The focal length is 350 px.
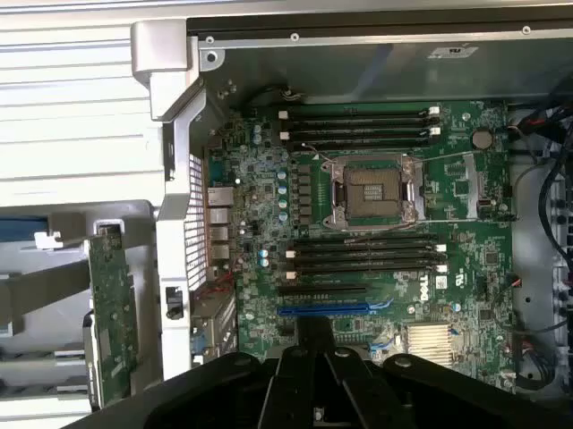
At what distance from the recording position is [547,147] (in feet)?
1.159

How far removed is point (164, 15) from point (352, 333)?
38.7cm

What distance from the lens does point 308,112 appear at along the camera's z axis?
353mm

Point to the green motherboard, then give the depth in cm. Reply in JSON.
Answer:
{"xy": [466, 231], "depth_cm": 35.4}

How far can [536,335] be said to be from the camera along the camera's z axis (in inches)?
14.14

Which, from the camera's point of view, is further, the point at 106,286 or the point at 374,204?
the point at 374,204

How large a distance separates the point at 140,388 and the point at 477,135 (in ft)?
1.391

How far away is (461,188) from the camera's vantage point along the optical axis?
0.353m

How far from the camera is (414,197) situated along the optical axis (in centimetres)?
34.8

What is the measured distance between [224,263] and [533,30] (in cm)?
29.6

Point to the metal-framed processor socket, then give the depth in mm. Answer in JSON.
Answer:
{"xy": [377, 193], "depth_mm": 354}

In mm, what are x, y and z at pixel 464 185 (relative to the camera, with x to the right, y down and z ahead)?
(180, -33, 353)

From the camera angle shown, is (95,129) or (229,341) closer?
(229,341)

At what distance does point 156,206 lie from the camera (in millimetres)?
378

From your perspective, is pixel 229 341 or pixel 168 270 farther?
pixel 229 341

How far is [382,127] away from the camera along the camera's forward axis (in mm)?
351

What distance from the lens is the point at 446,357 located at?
1.156 ft

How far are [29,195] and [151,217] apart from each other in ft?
0.446

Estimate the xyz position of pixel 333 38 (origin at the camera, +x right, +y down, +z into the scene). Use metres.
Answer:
(0.028, -0.107, 0.208)
